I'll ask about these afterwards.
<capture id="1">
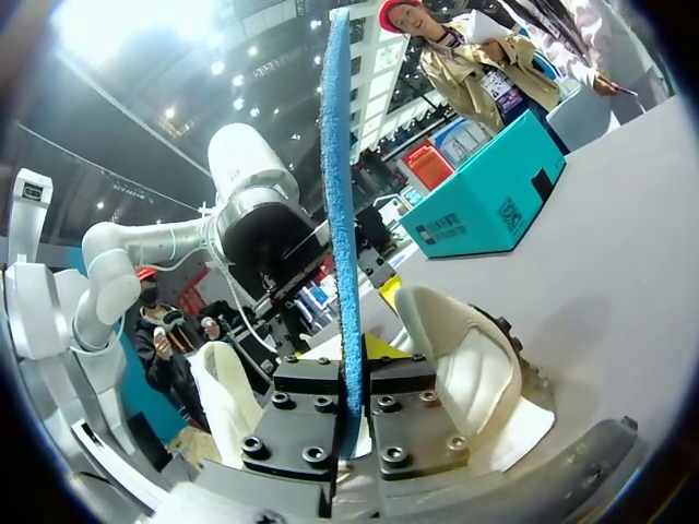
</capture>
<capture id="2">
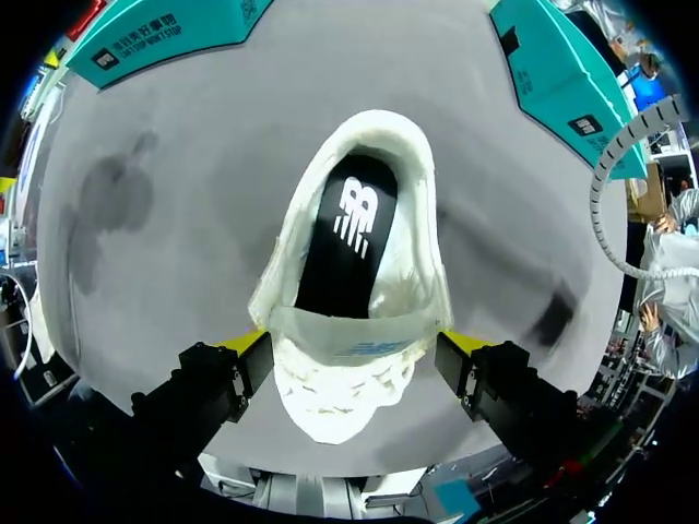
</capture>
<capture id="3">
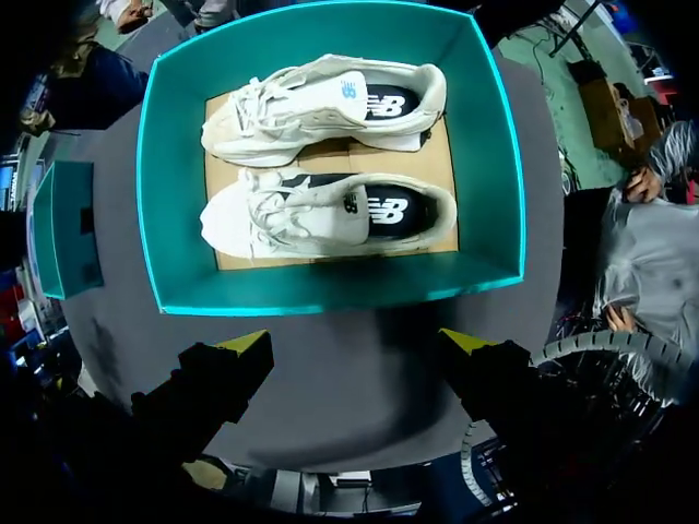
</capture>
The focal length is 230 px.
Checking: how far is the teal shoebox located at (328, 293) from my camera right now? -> 20.3 cm
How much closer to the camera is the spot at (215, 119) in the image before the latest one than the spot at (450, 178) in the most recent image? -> 10.5 cm
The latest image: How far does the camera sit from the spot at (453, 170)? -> 29.1 cm
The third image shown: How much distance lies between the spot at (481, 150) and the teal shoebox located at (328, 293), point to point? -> 22.4 cm
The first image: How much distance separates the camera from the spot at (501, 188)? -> 28.9 cm
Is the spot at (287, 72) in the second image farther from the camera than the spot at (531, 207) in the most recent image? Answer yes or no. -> no
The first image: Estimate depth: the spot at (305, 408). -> 6.2 cm
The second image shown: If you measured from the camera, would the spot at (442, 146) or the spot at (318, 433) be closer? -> the spot at (318, 433)
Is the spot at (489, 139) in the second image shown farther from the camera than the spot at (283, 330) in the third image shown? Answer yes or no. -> no
